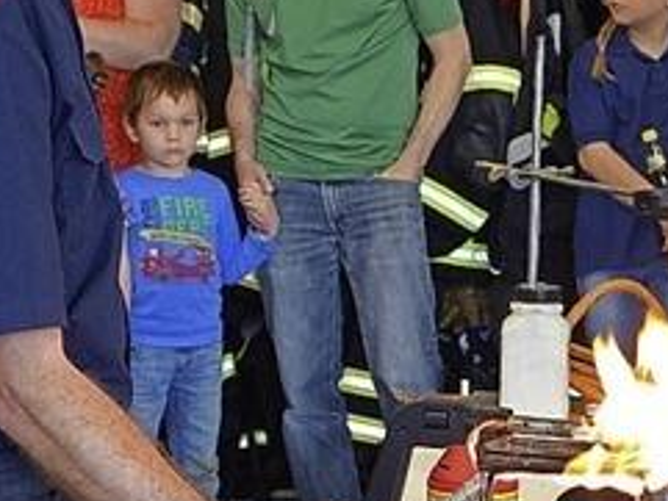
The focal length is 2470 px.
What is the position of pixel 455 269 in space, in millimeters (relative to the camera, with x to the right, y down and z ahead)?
(307, 49, 6205)

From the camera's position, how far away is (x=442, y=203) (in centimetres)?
612

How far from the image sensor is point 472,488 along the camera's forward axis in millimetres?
2279

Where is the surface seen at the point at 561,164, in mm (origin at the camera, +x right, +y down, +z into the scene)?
(572, -216, 6191)

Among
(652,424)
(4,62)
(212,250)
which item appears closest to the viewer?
(4,62)

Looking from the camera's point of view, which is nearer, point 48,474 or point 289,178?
point 48,474

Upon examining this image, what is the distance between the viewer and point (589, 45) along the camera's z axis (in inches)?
229

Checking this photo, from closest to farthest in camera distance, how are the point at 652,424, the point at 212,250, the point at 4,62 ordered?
the point at 4,62 < the point at 652,424 < the point at 212,250

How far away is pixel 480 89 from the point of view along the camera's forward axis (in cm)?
616

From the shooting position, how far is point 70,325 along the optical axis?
2198 millimetres

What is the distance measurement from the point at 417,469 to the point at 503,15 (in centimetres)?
348

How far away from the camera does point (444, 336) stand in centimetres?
619

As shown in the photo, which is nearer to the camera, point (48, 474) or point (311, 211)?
point (48, 474)

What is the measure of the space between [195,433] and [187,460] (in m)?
0.07

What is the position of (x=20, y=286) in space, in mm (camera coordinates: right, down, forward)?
(-251, 29, 1997)

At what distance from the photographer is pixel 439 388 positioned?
587 cm

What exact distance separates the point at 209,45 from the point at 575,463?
13.5 feet

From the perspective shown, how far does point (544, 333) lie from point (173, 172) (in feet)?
7.58

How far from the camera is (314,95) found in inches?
219

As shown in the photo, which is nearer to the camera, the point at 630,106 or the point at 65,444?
the point at 65,444

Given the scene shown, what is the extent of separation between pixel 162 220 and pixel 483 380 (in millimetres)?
1105

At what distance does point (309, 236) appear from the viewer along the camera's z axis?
5589 millimetres

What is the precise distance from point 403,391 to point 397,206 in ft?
1.40
